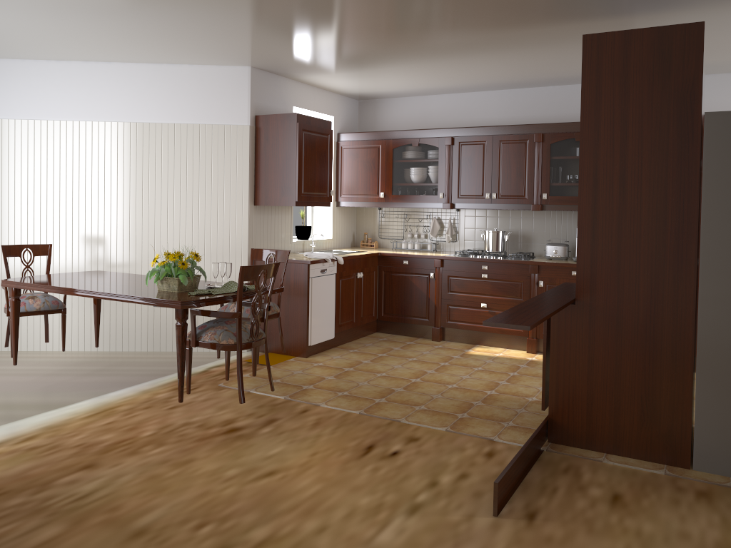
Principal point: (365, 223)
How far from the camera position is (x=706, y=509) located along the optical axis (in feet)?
8.90

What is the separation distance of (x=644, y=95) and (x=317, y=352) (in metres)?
3.35

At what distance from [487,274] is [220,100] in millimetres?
2817

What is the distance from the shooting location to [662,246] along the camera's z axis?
3.15 meters

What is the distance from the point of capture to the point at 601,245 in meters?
3.28

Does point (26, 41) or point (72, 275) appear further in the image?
point (26, 41)

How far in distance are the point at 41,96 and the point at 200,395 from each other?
296 cm

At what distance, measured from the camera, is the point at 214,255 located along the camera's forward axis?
17.7ft

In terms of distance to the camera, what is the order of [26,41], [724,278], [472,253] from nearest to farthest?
[724,278]
[26,41]
[472,253]

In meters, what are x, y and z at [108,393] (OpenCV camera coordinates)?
(-1.71, 1.13, 4.19)

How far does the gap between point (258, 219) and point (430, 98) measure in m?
2.33

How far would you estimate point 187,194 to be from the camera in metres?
5.38

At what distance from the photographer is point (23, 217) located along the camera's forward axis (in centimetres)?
530

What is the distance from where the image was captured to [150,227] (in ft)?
17.6

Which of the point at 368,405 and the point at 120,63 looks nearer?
the point at 368,405

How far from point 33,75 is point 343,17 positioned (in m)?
2.96

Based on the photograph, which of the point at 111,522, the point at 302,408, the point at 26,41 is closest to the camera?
the point at 111,522

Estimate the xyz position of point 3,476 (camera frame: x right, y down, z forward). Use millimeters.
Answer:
(-1668, 1167, 2912)

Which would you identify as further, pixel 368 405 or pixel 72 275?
pixel 72 275

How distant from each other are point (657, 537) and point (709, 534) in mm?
220

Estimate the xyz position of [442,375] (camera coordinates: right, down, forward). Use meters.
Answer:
(0.58, 1.15, 4.75)

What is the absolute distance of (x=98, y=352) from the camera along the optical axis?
17.5ft

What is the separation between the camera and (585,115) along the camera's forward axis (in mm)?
3311
